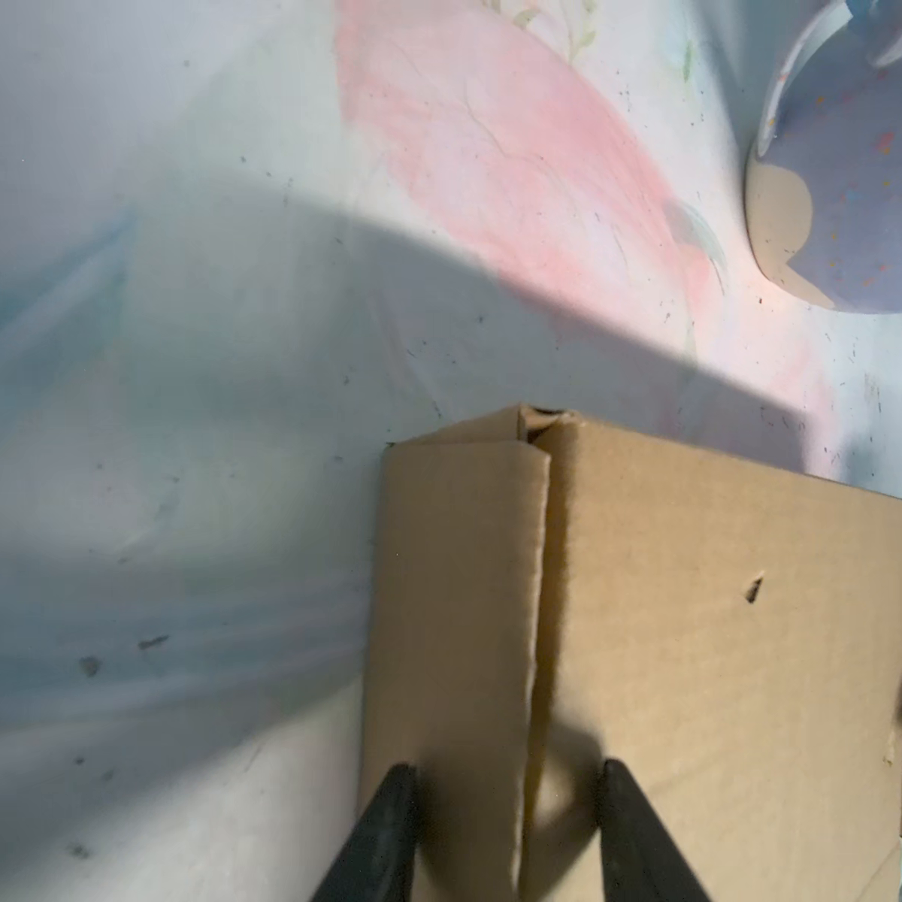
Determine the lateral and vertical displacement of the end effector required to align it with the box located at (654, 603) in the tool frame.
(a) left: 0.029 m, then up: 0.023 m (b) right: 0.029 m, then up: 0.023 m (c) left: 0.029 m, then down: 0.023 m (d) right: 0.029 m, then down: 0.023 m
(b)
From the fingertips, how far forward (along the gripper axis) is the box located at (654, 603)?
0.017 m
